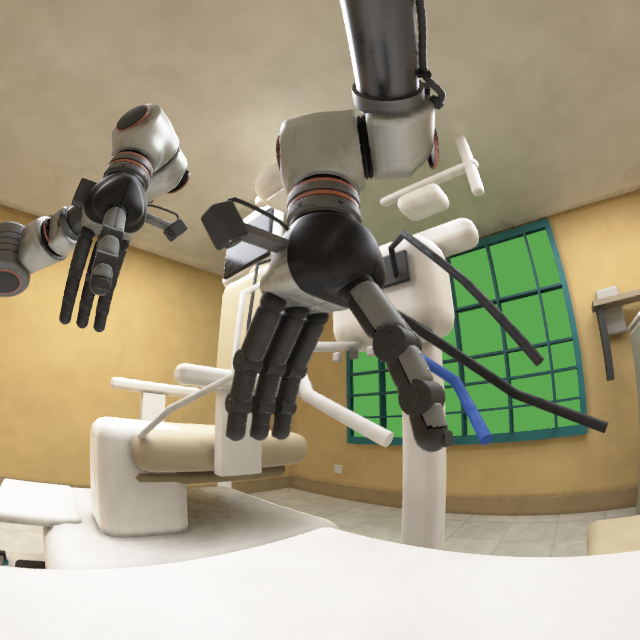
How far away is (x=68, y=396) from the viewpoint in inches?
103.45

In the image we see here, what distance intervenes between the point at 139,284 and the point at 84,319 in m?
3.722

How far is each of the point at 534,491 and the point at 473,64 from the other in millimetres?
3507

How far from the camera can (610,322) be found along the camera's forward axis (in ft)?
6.967

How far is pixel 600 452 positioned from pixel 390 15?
3405 millimetres

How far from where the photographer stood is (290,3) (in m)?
1.110

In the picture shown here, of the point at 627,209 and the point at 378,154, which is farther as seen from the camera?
the point at 627,209

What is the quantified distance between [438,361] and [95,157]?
9.573ft

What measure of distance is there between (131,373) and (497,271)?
419.6 centimetres

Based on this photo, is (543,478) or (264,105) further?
(543,478)

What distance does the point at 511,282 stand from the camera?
300.4 centimetres

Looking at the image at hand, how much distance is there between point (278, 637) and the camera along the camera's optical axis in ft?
0.857

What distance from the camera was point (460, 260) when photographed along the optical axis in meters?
3.480

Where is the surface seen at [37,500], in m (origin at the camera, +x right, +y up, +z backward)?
(-1.338, -0.855, -0.959)

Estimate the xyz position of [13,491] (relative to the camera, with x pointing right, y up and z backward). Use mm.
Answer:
(-1516, -848, -936)

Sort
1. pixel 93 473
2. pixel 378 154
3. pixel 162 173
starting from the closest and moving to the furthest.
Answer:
pixel 378 154
pixel 162 173
pixel 93 473

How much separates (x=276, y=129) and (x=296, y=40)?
73.4 cm

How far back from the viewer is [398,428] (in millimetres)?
3584

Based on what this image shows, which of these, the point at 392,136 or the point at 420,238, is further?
the point at 420,238

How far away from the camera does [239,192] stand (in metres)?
2.710

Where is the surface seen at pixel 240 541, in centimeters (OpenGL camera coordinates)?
(-34.0, -94.7, -114.4)

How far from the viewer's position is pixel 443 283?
1259 mm

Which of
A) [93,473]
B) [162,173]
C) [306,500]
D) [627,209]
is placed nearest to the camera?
[162,173]
